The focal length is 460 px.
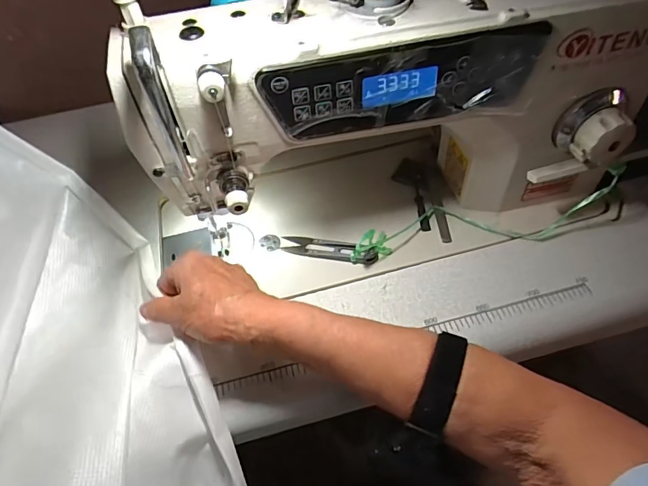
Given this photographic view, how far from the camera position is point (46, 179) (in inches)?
17.04

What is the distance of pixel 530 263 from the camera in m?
0.428

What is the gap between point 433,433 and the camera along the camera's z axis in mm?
301

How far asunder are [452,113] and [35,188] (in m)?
0.375

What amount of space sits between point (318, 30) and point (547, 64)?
17.4 centimetres

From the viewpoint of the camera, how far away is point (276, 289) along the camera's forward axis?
0.436 m

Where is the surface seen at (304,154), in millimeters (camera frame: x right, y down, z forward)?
(-23, -103, 535)

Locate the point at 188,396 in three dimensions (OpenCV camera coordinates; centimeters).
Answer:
(-10.5, 11.8, 35.1)

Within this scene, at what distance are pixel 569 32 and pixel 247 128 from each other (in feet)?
0.788

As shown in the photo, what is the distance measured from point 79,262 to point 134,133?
191 millimetres

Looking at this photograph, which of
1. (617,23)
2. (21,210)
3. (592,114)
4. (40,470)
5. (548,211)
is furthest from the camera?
(548,211)

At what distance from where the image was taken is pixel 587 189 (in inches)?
17.38

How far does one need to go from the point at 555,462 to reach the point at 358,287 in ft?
0.709

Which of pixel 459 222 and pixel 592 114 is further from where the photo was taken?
pixel 459 222

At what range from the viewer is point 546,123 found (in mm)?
388

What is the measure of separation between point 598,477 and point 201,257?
11.75 inches

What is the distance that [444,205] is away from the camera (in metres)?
0.481

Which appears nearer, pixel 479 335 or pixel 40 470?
pixel 40 470

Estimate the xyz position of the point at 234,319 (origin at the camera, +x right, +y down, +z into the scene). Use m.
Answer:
(-0.064, 0.055, 0.327)

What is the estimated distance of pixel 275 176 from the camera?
0.524m

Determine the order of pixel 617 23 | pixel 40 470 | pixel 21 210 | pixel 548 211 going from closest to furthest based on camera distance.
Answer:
1. pixel 40 470
2. pixel 617 23
3. pixel 21 210
4. pixel 548 211

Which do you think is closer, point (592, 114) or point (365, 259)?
point (592, 114)

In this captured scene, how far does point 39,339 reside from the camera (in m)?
0.397
